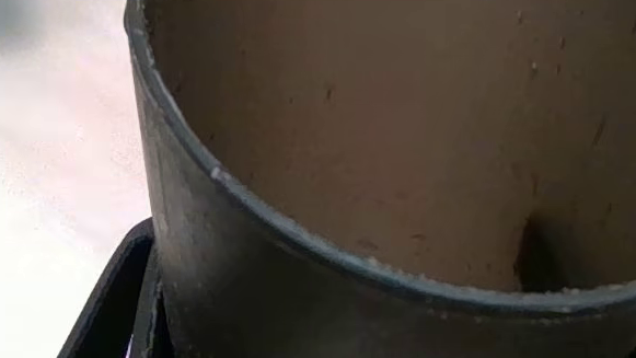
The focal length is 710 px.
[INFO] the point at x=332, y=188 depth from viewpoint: 18 cm
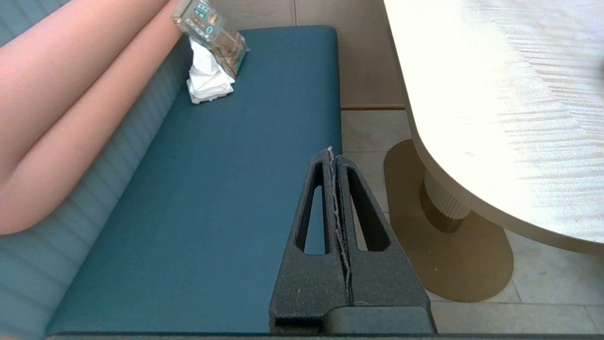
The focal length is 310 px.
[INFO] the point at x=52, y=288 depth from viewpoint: 54 cm
